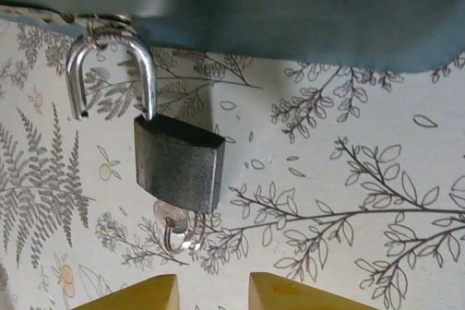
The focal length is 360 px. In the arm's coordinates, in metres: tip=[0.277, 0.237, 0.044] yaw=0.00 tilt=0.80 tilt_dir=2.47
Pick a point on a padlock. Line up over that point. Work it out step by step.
Padlock: pixel (176, 172)
Where the gripper would land: (273, 264)
Error right in the image ~ -0.024 m
Error up in the image ~ 0.031 m
Image right, in the arm's axes = (cos(yaw), sin(yaw)) = (cos(0.00), sin(0.00)) = (1.000, 0.000)
Image up, in the arm's axes = (-sin(yaw), cos(yaw)) = (0.000, 1.000)
Move = error right * image right + error up * image up = -0.024 * (1.000, 0.000) + 0.031 * (0.000, 1.000) = (-0.024, 0.031) m
Goal = tip + move = (0.277, 0.237) + (-0.024, 0.031) = (0.253, 0.268) m
Length of the move = sqrt((-0.024)**2 + 0.031**2) = 0.039 m
Lined up before moving (within 0.02 m)? 0.039 >= 0.02, so no
